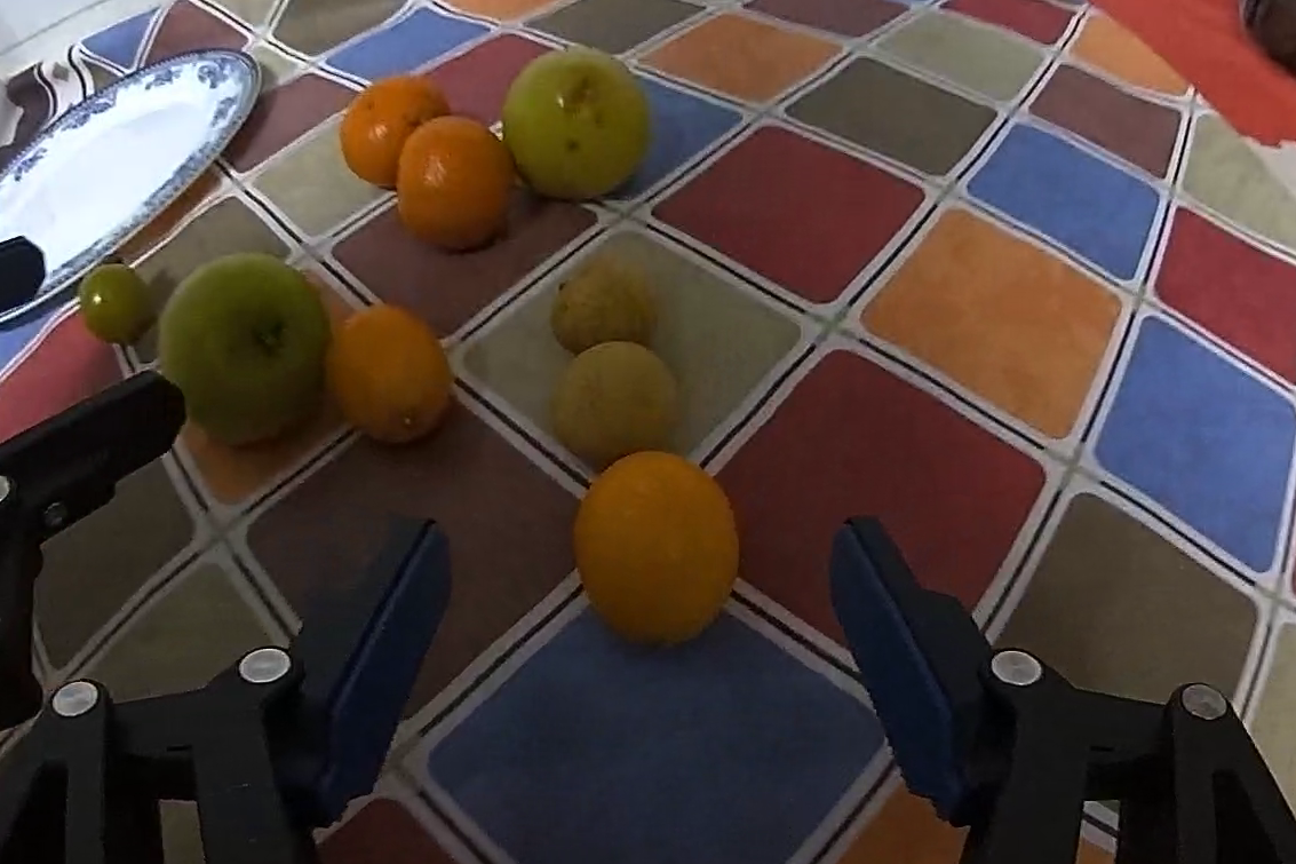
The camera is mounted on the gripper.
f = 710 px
[request] What's the camera depth reading for the plate located at <92, 179>?
(A) 98cm
(B) 15cm
(C) 28cm
(D) 53cm
[reply] (C) 28cm
[request] How far off is the larger apple located at <574, 112> from whoever took this picture?
(A) 20cm
(B) 42cm
(C) 191cm
(D) 90cm
[reply] (A) 20cm
[request] Determine whether the larger apple located at <574, 112> is narrower than 3cm.
(A) No
(B) Yes
[reply] (A) No
